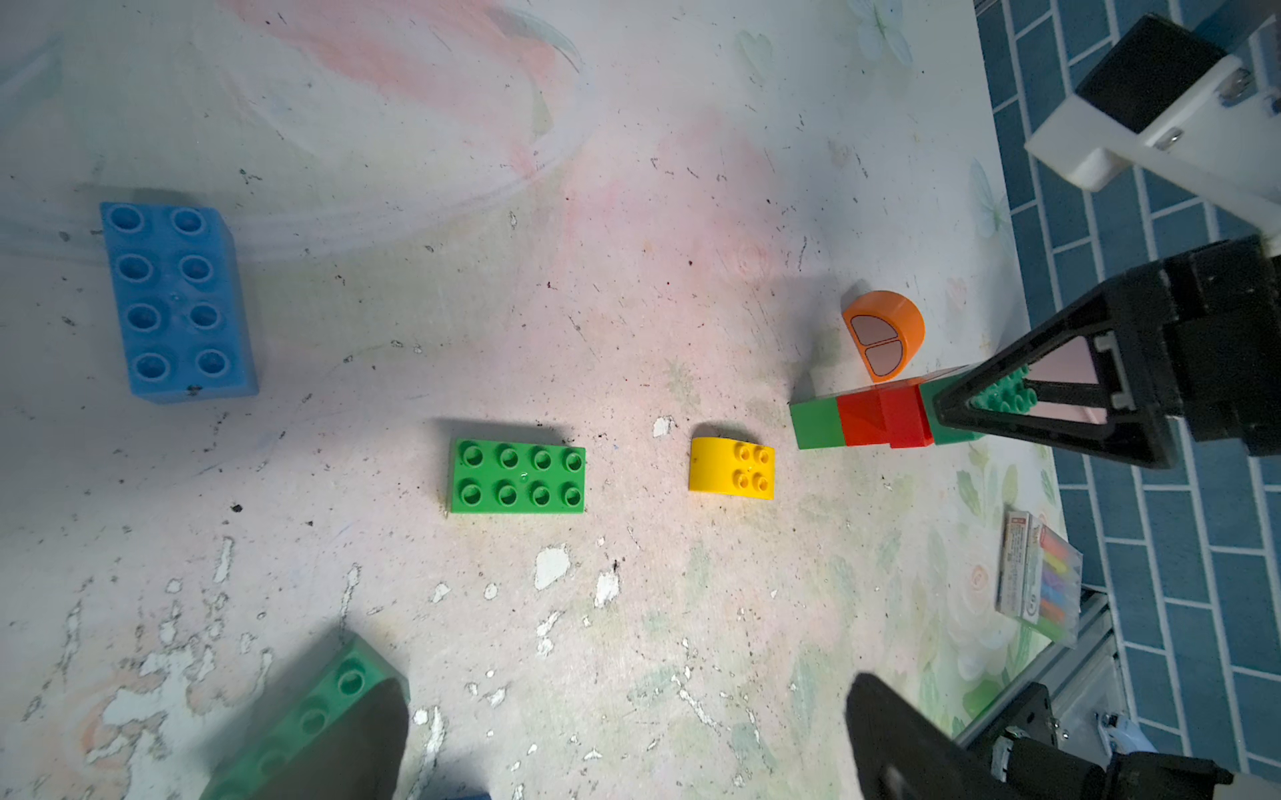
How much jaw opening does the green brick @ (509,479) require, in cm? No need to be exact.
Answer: Around 3 centimetres, I'd say.
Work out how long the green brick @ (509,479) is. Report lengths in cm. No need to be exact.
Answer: Around 6 centimetres, longest side.
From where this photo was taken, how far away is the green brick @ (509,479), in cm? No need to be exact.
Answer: Its depth is about 21 centimetres.
